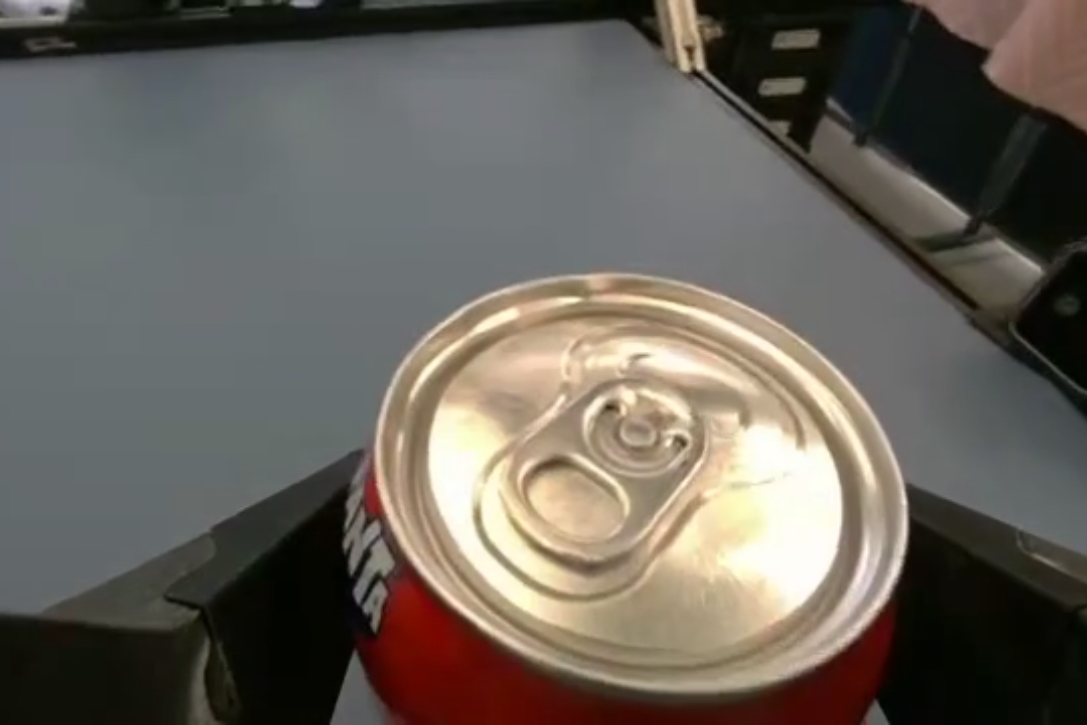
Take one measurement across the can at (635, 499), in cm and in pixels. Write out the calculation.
Real size ≈ 6.3 cm
Opposite edges: (349, 499), (904, 499)
Size in the image = 904 - 349 = 555 px
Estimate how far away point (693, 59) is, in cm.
46.3
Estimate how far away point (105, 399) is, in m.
0.226
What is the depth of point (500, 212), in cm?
32.3
